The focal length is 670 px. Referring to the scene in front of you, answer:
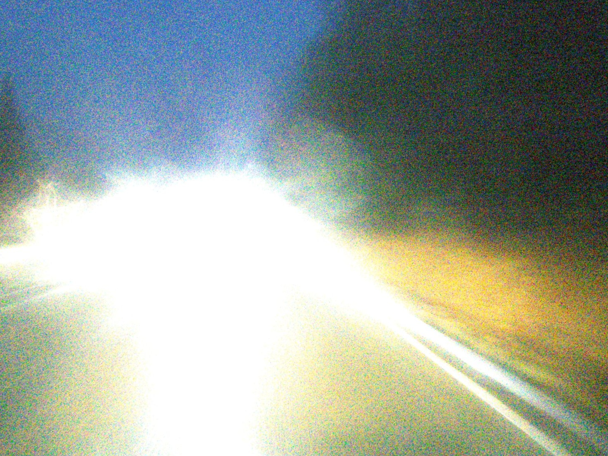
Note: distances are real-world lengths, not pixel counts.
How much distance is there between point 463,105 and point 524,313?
13936mm

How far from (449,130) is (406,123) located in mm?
4467

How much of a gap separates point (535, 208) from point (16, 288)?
12.1m

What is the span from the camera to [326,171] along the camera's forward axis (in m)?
55.8

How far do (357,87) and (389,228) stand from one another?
2448 centimetres

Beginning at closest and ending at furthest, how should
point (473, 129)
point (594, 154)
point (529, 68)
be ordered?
point (594, 154) < point (529, 68) < point (473, 129)

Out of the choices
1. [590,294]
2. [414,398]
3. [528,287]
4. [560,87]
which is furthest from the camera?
[560,87]

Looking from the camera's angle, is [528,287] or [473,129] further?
[473,129]

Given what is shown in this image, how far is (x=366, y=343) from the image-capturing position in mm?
8509

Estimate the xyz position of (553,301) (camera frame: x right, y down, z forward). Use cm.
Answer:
(343, 96, 929)

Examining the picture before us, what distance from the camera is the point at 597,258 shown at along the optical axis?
32.3ft

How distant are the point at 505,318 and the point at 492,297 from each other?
1.33m

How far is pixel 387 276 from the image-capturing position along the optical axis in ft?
58.7

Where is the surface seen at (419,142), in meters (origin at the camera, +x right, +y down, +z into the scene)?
(4.89, -3.44, 28.41)

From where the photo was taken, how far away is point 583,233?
11.5m

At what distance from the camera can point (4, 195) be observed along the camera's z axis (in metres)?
52.0

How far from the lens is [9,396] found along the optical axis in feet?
18.8

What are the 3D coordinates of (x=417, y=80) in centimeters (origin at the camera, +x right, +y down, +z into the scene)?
(441, -543, 2598)

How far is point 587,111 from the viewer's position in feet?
48.2

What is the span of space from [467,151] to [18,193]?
39918mm

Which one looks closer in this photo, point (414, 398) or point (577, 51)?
point (414, 398)

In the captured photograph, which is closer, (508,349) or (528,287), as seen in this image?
(508,349)

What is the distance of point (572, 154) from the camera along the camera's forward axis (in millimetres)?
17091
